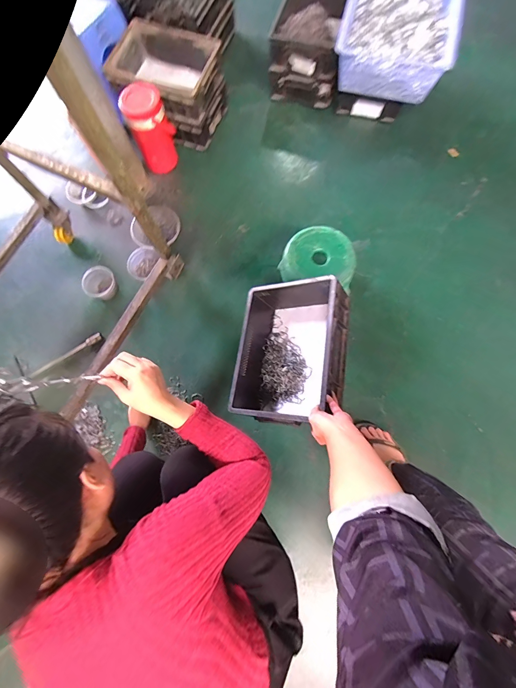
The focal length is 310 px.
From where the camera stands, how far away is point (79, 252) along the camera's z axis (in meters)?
1.21

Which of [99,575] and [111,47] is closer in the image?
[99,575]

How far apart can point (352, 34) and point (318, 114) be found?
24.8 centimetres

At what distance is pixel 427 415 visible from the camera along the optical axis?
0.99 m

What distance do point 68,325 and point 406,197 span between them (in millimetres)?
1342

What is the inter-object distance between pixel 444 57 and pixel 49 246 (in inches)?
60.36

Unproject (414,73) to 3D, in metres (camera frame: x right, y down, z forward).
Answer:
(0.528, -0.915, 1.061)

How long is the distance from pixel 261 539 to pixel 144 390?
1.104 ft

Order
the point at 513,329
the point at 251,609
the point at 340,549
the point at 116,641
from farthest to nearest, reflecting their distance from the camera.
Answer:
the point at 513,329 → the point at 251,609 → the point at 116,641 → the point at 340,549

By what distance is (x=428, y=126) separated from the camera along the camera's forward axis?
1.26 meters

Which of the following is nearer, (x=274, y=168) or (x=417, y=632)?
(x=417, y=632)

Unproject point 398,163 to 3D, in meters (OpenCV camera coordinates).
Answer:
(0.546, -0.702, 1.221)

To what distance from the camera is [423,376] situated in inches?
40.81

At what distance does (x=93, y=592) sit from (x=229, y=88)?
148.8 centimetres

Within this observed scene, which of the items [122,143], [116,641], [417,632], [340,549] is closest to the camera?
[417,632]

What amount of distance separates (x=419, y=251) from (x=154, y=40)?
48.49 inches

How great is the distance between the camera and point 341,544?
0.994 feet

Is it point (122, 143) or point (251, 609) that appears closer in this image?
point (251, 609)

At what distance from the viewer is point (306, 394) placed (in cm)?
79.1

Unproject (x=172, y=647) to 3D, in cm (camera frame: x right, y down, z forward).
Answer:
(-9.6, 33.9, 35.2)

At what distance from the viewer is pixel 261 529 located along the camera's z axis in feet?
1.89

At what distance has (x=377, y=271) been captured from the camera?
1096 mm

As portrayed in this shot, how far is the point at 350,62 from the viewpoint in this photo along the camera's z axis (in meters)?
1.07
